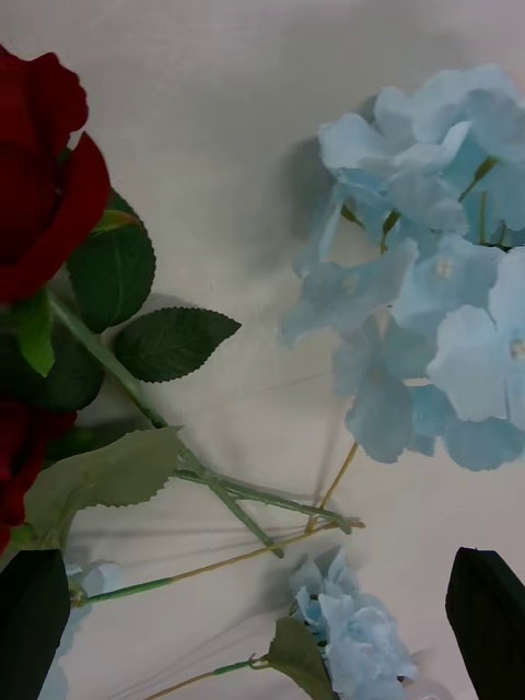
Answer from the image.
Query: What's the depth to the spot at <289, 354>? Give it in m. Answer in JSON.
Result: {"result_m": 0.230}
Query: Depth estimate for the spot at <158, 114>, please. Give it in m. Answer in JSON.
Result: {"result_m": 0.156}
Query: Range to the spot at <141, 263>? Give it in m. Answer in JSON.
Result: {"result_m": 0.167}
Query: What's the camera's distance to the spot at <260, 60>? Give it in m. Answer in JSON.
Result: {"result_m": 0.158}
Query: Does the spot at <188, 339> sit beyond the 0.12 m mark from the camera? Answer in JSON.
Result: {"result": true}
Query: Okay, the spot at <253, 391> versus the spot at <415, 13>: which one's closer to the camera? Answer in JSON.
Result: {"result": "spot at <415, 13>"}
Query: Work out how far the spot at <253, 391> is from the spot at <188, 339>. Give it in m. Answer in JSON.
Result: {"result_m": 0.056}
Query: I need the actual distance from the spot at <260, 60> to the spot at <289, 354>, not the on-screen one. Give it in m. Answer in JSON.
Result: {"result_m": 0.133}
